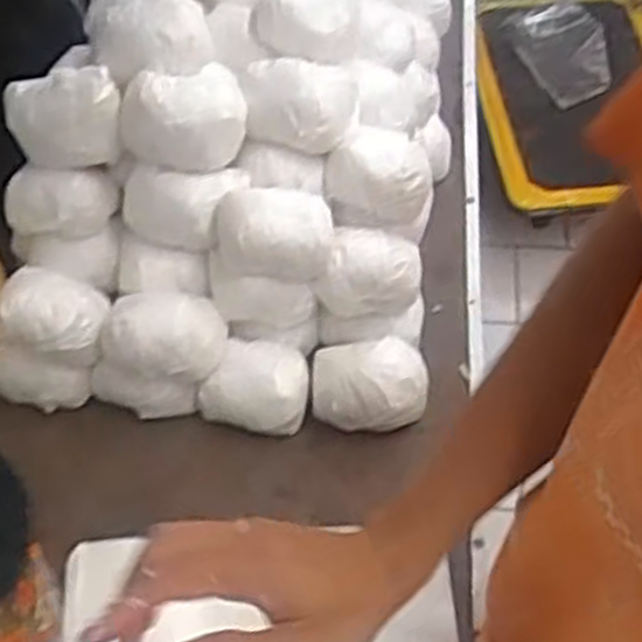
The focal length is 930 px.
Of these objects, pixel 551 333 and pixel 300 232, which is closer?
pixel 551 333

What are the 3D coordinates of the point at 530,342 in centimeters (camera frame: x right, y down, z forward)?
(11.4, 1.2, 50.0)

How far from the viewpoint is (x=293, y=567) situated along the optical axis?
0.460m

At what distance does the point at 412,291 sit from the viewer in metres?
0.774

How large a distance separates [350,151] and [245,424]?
238mm

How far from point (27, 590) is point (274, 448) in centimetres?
21.2

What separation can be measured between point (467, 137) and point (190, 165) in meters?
0.363

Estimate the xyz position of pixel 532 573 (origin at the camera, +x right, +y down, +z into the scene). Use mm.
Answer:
(113, 135, 484)

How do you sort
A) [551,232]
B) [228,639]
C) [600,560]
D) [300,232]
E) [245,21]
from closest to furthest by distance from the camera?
[600,560]
[228,639]
[300,232]
[245,21]
[551,232]

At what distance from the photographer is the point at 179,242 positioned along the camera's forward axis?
0.765 meters

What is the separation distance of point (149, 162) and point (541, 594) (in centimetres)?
45.6

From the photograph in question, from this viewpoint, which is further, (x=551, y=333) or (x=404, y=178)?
(x=404, y=178)

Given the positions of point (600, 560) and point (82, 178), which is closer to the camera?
point (600, 560)

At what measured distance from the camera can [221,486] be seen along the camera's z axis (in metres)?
0.728

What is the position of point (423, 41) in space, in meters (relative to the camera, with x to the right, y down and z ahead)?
(0.102, -0.276, 0.936)

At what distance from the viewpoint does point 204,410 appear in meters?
0.773

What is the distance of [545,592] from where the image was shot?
466mm

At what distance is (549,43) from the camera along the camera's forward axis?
2.196m

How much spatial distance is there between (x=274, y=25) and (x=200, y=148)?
0.121 meters

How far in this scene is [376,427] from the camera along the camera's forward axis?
2.486ft

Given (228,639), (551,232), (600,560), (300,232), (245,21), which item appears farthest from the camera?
(551,232)

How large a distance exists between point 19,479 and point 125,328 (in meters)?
0.149

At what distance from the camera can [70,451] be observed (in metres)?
0.760
